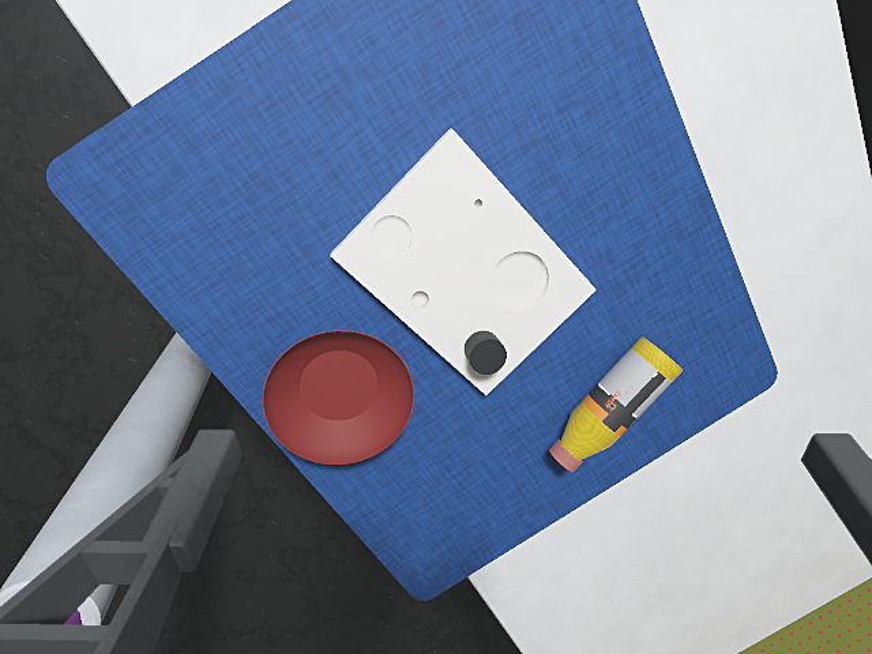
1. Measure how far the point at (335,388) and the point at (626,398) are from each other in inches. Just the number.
10.0
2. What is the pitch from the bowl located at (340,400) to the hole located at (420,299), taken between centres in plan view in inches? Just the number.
4.0
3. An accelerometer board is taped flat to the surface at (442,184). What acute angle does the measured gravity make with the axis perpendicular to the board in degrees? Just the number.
0
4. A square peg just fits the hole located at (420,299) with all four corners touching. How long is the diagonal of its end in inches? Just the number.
0.6
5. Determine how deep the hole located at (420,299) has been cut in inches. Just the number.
0.3
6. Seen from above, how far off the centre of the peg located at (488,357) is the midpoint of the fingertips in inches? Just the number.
6.4
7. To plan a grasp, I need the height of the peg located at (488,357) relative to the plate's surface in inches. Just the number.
0.8
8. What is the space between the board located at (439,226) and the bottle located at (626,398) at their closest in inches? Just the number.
2.6
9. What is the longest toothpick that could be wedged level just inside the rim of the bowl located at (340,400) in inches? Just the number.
4.7
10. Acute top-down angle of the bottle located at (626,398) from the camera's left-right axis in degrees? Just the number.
49
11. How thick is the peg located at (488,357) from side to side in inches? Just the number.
1.3
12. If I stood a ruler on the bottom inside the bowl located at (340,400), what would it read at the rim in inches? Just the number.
1.0
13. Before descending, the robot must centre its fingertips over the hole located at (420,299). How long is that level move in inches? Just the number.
3.7
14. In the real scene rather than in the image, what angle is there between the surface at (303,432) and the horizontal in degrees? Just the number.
41
